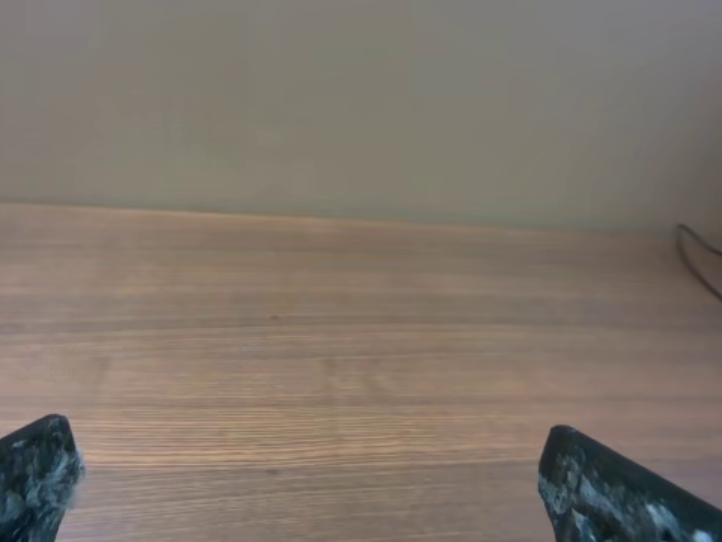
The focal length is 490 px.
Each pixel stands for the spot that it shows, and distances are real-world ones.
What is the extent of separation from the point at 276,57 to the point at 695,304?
54.2 cm

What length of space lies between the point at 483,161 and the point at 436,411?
0.396 metres

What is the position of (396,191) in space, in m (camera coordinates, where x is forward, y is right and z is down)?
(0.648, 0.044, -0.103)

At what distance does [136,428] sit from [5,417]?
0.269 feet

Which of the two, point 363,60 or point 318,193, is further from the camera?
point 318,193

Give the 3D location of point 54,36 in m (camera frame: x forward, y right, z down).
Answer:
(0.475, -0.317, -0.243)

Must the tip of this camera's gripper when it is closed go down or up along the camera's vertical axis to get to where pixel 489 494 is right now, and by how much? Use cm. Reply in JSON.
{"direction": "down", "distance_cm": 10.2}

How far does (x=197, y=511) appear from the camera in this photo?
259 millimetres

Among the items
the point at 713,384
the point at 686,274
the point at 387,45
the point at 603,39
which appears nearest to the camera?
the point at 713,384

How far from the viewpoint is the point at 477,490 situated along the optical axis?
12.04 inches

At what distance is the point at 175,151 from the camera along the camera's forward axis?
0.561 m

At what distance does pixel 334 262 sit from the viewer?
1.737ft

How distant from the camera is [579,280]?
0.584 metres

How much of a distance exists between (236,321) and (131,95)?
301mm

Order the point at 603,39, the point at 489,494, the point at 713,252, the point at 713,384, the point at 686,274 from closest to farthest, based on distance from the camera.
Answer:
the point at 489,494 → the point at 713,384 → the point at 603,39 → the point at 686,274 → the point at 713,252

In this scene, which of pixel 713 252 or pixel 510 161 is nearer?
pixel 510 161

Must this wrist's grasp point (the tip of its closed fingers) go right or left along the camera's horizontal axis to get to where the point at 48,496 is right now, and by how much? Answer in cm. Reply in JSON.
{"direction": "left", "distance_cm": 4.5}

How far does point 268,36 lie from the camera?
20.52 inches

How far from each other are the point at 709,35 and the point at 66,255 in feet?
2.550

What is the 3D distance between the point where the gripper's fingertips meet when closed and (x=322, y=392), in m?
0.268

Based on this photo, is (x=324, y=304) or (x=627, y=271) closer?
(x=324, y=304)

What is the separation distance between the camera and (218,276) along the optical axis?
469 mm

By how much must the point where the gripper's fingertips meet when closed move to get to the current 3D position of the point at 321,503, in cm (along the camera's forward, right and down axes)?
(18.2, -1.3, 9.9)

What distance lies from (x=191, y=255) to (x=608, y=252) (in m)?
0.528

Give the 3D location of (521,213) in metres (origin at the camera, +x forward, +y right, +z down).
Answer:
(0.704, 0.221, -0.081)

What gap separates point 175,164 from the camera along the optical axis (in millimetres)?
569

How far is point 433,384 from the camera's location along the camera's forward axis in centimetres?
38.4
